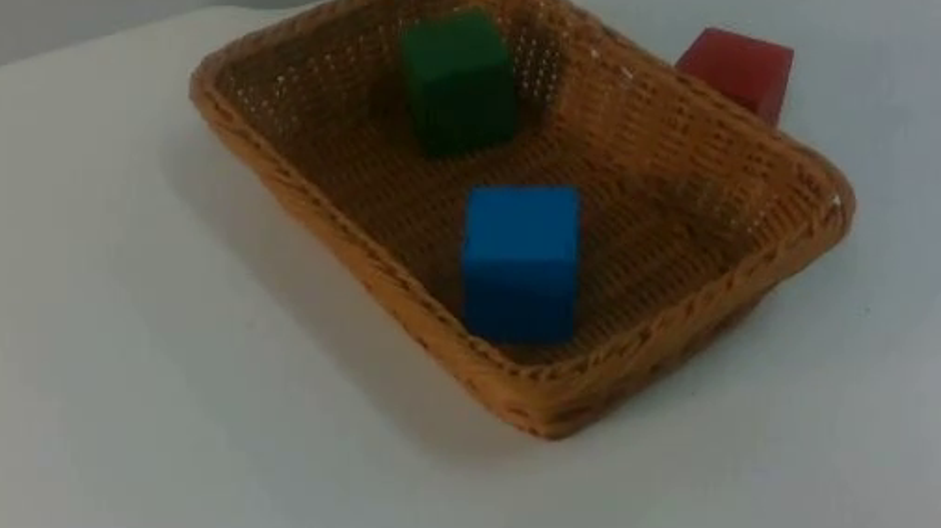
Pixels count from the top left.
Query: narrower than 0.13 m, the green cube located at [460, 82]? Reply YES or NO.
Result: YES
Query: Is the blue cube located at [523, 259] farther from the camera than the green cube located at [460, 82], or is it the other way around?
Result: the green cube
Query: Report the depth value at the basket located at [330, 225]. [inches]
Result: ~19.7 in
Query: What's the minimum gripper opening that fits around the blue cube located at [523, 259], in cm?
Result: ~4.8 cm
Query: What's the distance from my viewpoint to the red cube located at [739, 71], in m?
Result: ~0.575 m
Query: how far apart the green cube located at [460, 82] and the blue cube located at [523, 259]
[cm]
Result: ~14.1 cm
